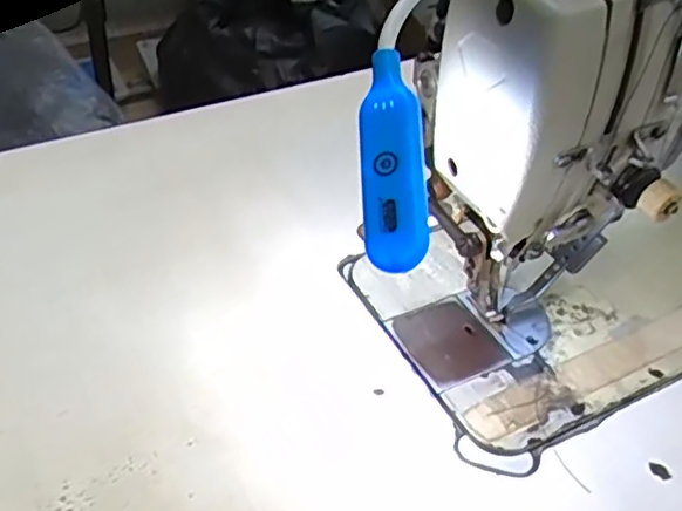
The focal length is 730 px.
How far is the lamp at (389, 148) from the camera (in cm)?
30.8
